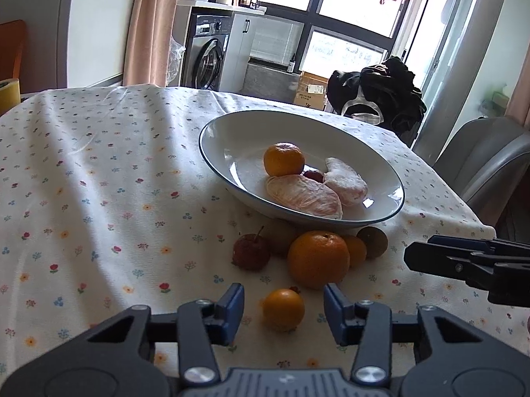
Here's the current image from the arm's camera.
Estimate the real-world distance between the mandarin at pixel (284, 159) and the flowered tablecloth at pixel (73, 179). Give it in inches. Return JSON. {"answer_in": 7.5}
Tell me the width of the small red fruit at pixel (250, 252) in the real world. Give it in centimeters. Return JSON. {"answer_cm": 2.9}
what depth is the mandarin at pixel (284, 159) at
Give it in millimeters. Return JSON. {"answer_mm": 263}
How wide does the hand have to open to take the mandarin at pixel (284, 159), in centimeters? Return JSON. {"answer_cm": 3.8}
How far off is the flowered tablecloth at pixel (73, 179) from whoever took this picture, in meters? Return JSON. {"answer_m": 0.199}
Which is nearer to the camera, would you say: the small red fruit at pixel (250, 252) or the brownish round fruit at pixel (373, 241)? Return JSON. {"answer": "small red fruit"}
